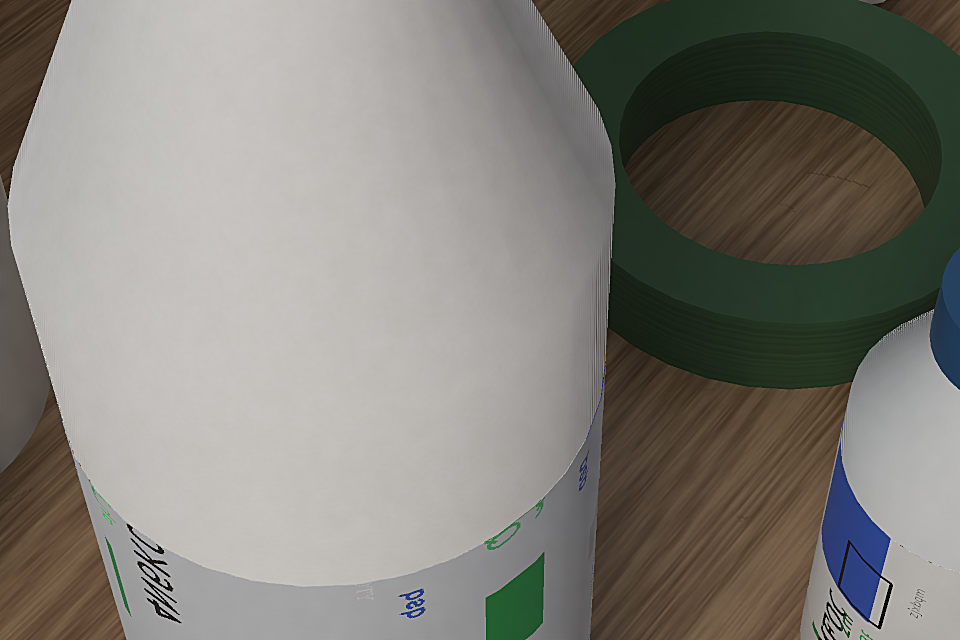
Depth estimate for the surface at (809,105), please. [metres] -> 0.522
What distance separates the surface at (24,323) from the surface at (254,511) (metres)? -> 0.211
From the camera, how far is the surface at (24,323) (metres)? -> 0.445
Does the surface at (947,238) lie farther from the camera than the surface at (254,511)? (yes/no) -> Yes.
